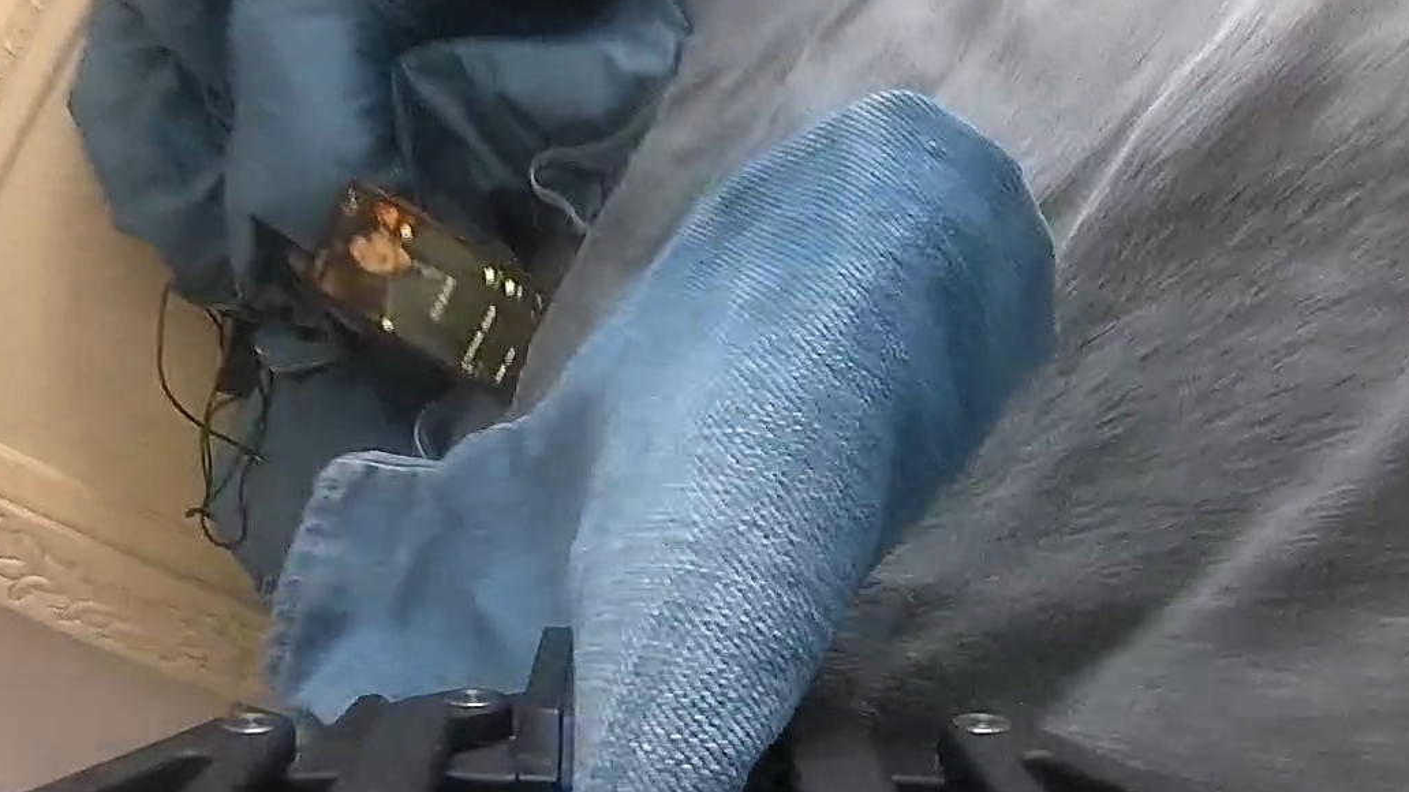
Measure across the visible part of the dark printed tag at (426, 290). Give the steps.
Physical size ~ 7.3 cm
Edges: (400, 341), (456, 232)
Apparent size = sqrt((456 - 400)**2 + (341 - 232)**2) = 123 px
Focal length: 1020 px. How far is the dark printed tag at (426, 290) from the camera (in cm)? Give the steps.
Depth = focal length * physical size / apparent size = 1020 * 7.3 / 123 = 60.5 cm
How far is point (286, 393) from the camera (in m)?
0.73
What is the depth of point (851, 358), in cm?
9.9
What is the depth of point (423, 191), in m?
0.60
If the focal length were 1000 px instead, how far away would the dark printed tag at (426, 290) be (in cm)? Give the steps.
Depth = focal length * physical size / apparent size = 1000 * 7.3 / 123 = 59.3 cm
